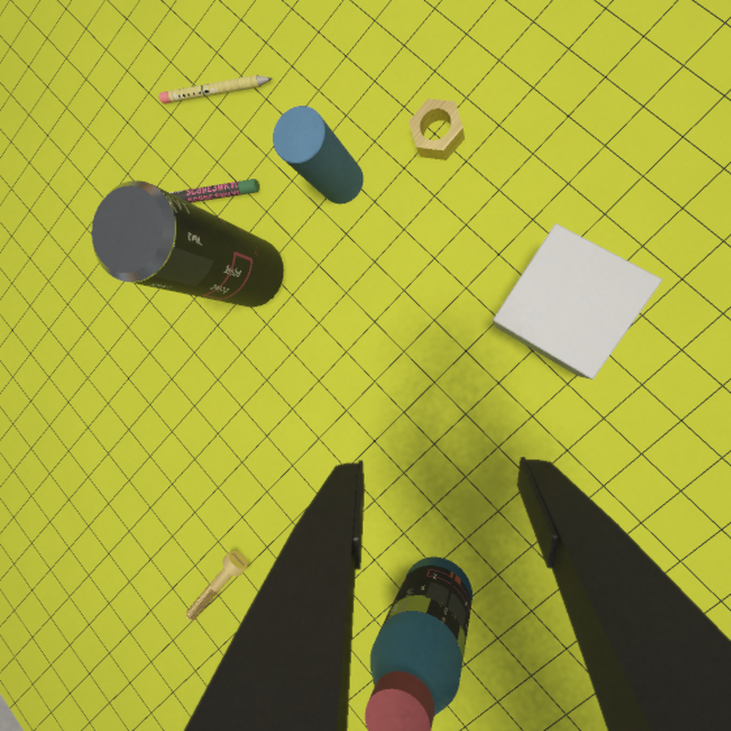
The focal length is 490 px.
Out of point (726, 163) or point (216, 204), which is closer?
point (726, 163)

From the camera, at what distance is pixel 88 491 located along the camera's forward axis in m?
0.430

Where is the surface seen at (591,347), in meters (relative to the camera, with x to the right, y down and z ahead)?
(0.120, -0.009, 0.259)

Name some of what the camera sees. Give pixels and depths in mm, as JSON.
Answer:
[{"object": "pen", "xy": [219, 191], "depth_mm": 379}, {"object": "nut", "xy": [431, 116], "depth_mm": 334}, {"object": "can", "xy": [182, 248], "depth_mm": 257}, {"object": "block", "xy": [575, 302], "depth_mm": 261}, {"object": "cylinder", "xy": [317, 154], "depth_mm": 285}, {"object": "bottle", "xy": [420, 648], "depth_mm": 244}]

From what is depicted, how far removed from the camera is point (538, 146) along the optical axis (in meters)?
0.323

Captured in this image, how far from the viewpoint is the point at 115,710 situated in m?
0.423

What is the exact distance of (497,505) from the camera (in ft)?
1.089

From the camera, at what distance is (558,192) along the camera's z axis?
319 millimetres

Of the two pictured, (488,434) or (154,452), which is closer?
(488,434)

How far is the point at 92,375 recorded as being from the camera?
1.402 ft

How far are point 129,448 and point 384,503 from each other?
22.5 centimetres

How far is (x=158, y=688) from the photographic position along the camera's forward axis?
0.411 meters

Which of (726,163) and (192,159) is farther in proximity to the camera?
(192,159)

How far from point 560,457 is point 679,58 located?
25.7 centimetres

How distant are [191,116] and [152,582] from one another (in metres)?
0.386

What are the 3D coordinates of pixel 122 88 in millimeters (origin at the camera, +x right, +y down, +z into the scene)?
(-206, -235, 416)

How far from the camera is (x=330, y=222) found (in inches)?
14.32

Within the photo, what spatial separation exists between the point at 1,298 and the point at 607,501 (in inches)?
21.04
